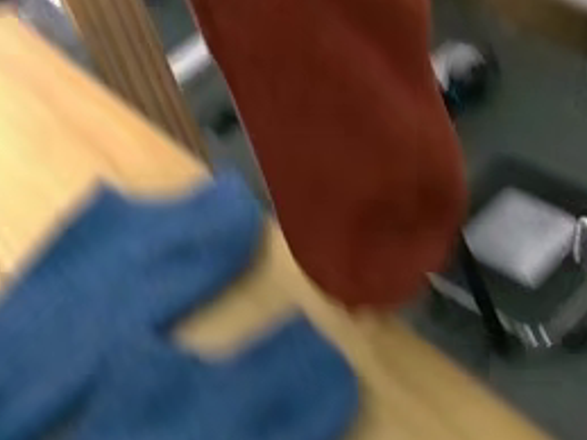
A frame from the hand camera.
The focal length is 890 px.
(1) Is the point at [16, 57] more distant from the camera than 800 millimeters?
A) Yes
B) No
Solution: B
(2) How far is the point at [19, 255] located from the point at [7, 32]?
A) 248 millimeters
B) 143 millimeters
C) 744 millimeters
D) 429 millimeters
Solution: A
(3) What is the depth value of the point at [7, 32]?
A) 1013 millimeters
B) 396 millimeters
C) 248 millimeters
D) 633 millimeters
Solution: D
